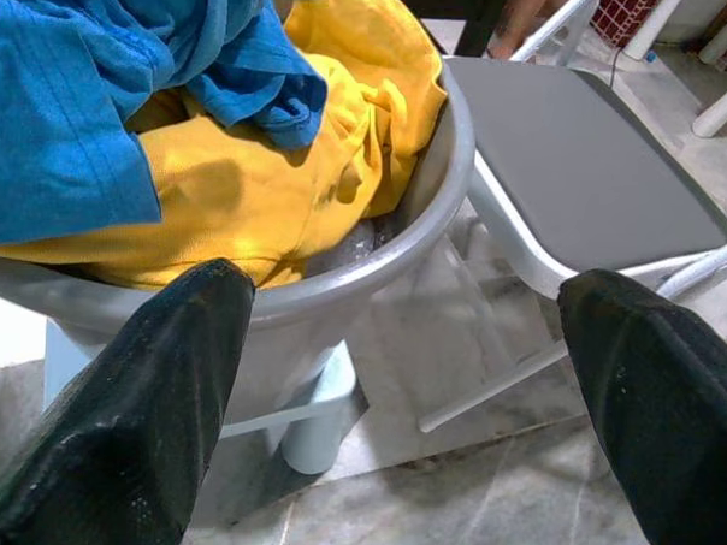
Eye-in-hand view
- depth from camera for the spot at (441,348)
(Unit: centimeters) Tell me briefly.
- The camera is separated from the spot at (441,348) by 95.0 cm.
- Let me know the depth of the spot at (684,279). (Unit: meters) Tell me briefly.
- The distance between the lens and the spot at (684,279) is 0.589 m.
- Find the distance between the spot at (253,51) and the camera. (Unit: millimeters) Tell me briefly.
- From where the picture was taken, the spot at (253,51) is about 234 mm away.
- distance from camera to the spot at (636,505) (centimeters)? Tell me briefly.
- The spot at (636,505) sits 7.6 cm from the camera.
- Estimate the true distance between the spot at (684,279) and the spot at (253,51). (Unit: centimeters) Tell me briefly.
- The distance of the spot at (684,279) from the spot at (253,51) is about 58.7 cm.
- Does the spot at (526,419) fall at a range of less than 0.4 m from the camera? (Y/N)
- N.
